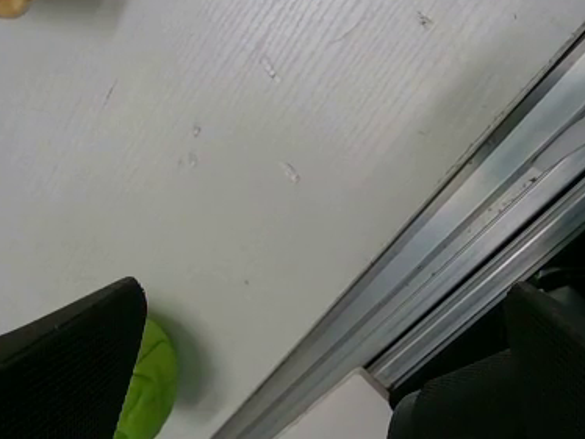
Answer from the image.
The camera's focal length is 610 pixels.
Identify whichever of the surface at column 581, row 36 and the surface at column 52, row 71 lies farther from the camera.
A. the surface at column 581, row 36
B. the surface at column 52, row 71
B. the surface at column 52, row 71
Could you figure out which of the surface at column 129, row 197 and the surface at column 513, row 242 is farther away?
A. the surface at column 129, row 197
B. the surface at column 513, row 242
A. the surface at column 129, row 197
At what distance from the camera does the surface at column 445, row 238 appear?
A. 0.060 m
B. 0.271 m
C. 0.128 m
B. 0.271 m
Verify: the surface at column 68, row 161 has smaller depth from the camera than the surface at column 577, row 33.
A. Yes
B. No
B. No
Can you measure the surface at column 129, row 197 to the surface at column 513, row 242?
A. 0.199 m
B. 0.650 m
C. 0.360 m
A. 0.199 m
